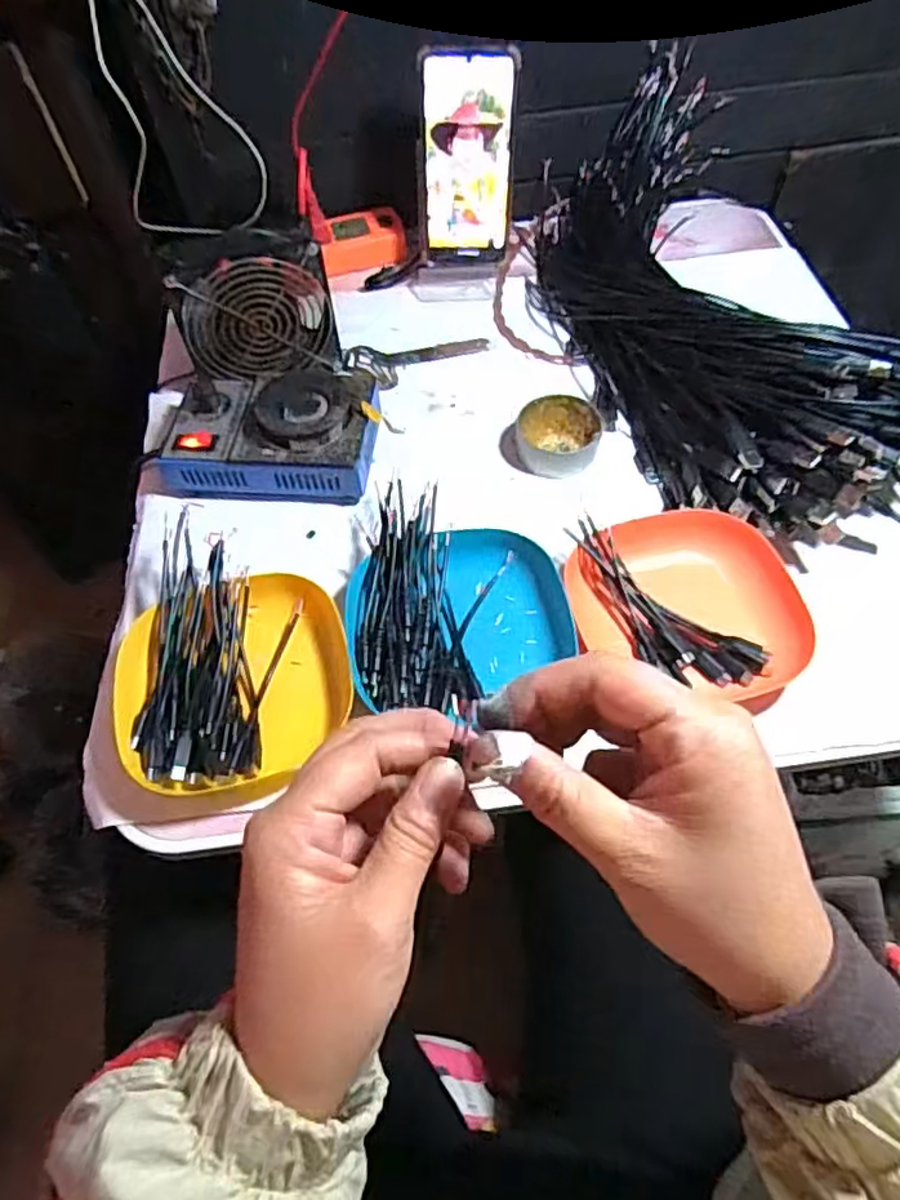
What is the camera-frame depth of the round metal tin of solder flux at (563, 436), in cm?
57.3
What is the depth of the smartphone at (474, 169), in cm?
63.0
